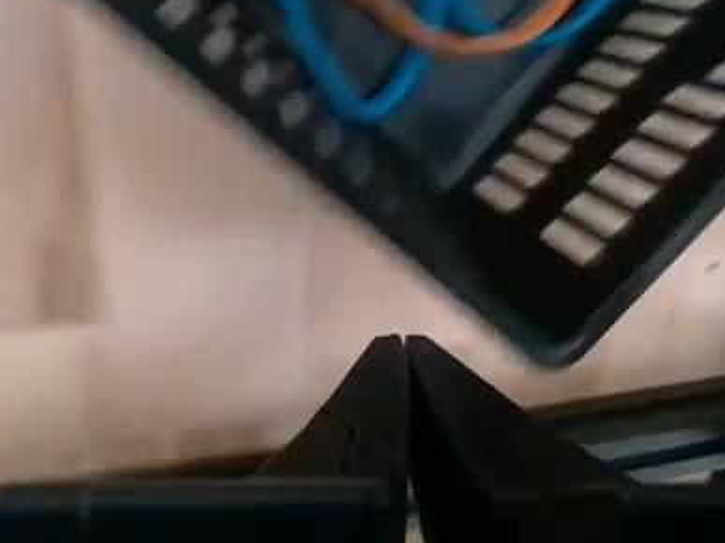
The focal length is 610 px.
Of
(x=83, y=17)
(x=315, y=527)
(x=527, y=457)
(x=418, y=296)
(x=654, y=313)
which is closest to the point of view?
(x=315, y=527)

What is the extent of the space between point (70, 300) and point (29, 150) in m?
0.03

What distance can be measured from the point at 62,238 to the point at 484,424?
0.325 ft

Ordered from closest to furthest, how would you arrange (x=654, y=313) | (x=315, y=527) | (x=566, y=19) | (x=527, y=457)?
(x=315, y=527) → (x=527, y=457) → (x=566, y=19) → (x=654, y=313)

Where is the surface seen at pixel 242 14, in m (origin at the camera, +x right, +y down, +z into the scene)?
(-0.022, -0.048, 0.110)

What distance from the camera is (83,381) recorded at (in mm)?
141

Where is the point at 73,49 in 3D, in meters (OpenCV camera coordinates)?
(-0.056, -0.043, 0.114)

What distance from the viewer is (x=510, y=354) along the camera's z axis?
0.18 meters

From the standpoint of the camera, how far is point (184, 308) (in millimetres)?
141

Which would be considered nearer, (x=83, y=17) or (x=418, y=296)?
(x=83, y=17)

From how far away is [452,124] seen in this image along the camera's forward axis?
141mm

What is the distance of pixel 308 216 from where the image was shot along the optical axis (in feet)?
0.47

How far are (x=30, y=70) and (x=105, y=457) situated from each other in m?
0.09

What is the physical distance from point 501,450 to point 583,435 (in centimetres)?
12.8

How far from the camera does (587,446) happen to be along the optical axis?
0.18m

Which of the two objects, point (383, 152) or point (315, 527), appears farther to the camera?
point (383, 152)

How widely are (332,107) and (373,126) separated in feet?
0.04

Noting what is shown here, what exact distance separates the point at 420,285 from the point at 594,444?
74 millimetres

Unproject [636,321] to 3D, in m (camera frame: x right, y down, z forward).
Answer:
(0.083, 0.015, 0.186)

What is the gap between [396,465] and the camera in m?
0.06

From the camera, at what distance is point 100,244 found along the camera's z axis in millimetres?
130

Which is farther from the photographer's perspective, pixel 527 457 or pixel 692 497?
pixel 527 457

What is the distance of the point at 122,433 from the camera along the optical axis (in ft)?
0.49
